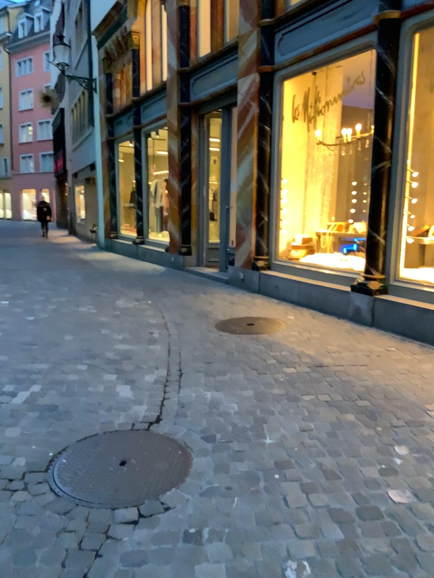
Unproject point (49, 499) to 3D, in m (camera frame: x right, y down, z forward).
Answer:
(-0.75, 0.98, 2.18)

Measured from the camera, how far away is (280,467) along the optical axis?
2.42m

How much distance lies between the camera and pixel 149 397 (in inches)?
129

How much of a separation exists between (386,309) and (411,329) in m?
0.36

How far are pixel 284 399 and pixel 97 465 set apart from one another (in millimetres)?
1307

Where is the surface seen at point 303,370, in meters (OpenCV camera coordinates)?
(0.67, 0.68, 3.73)

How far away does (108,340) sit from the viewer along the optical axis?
14.5ft

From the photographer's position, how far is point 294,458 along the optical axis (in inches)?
98.2

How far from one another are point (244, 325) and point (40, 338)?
1.96 m

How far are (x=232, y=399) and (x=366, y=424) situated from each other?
86cm

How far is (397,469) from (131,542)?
131 centimetres

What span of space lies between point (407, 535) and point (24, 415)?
2.19 metres

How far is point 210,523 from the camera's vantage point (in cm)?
200

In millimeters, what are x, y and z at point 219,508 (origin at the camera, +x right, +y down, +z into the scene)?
(14, 983, 2105)

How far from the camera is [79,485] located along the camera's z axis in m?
2.29

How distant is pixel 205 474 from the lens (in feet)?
7.81

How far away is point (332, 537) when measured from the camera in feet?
6.25

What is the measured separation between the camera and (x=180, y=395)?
331cm
